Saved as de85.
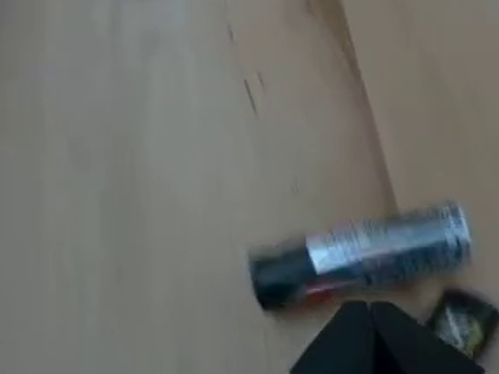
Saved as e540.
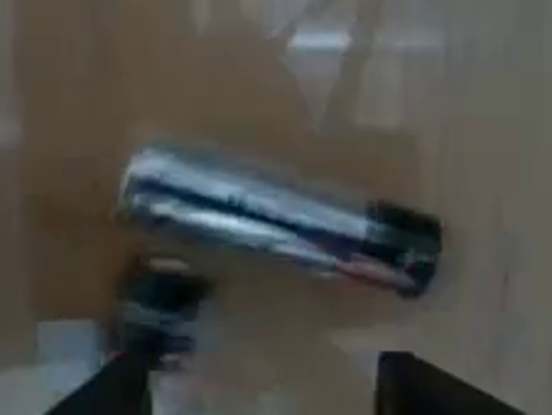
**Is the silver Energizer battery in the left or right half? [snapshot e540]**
Left

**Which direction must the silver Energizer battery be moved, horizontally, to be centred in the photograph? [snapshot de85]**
Left

